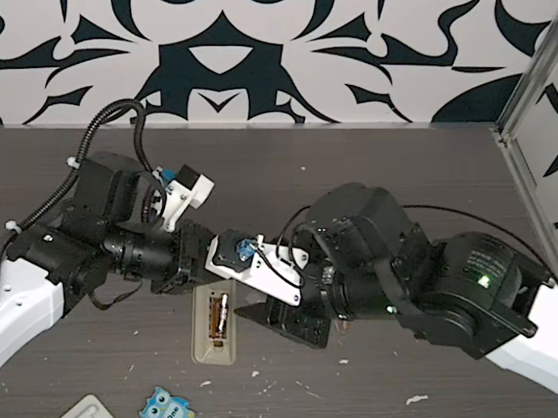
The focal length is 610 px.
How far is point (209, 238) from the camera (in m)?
0.692
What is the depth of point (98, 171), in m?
0.609
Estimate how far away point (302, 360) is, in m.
0.926
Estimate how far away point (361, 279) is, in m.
0.516
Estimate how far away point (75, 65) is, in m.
1.169
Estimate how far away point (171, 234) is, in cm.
68.4
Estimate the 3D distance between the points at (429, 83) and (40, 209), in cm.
88.2
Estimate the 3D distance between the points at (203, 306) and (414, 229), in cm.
26.9
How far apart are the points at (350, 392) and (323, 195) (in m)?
0.504
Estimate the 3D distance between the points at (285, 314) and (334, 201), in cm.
12.5
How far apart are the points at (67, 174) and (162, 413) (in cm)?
40.8
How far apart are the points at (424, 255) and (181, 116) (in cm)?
83.0
